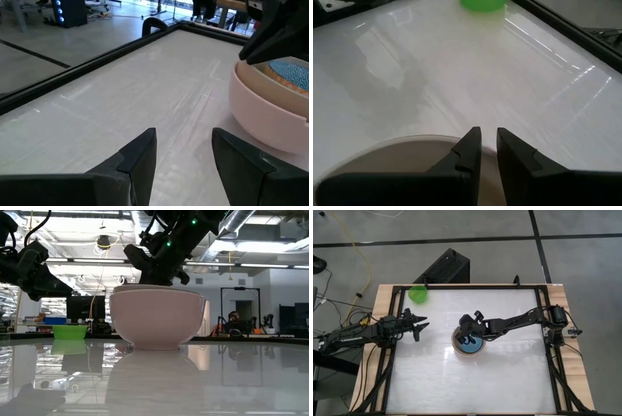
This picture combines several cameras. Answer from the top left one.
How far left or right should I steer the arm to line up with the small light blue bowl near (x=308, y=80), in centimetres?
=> 18.2 right
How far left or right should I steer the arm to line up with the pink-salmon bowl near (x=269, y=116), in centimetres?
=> 10.8 right
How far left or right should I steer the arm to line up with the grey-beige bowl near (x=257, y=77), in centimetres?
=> 9.7 right
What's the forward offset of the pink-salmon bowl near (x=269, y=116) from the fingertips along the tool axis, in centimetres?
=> 10.0
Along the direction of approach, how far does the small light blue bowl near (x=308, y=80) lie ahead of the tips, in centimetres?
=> 15.0
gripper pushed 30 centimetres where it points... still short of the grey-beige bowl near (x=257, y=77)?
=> no
